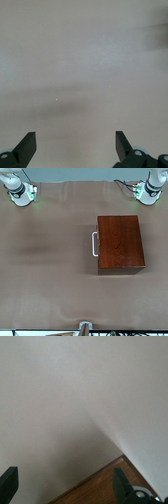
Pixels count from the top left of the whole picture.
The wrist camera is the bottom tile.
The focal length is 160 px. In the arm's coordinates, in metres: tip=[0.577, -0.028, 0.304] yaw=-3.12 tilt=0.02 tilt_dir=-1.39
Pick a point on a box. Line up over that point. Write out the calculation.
Box: pixel (103, 492)
Spot straight below the gripper: (72, 428)
Error right in the image ≈ 0.073 m
Error up in the image ≈ -0.138 m
Image right, in the arm's axes = (cos(yaw), sin(yaw)) = (cos(-3.12), sin(-3.12)) = (-1.000, -0.022)
Image up, in the arm's axes = (-sin(yaw), cos(yaw)) = (0.022, -1.000)
Move = error right × image right + error up × image up = 0.073 × (-1.000, -0.022) + (-0.138) × (0.022, -1.000) = (-0.076, 0.136) m
Goal = tip + move = (0.577, -0.028) + (-0.076, 0.136) = (0.501, 0.108) m
Length of the move = √((-0.076)² + 0.136²) = 0.156 m
Lined up before moving (within 0.02 m)? 0.156 ≥ 0.02, so no
